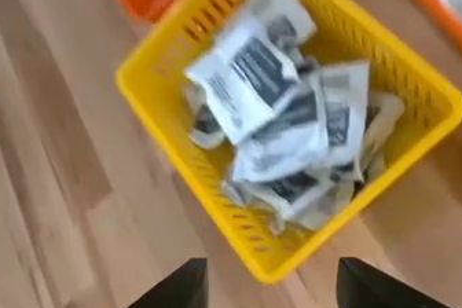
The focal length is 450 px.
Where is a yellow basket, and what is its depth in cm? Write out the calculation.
Pixel: (352, 37)
Opposite edges: (183, 175), (367, 14)
Size in pixels = √((367 − 183)² + (175 − 14)²) = 244 px
Physical size ≈ 11.4 cm
Distance from the camera = focal length × physical size ÷ size in pixels = 450 × 11.4 ÷ 244 = 21.0 cm
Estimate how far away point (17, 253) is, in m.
0.359
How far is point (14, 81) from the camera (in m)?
0.393
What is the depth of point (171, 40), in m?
0.257
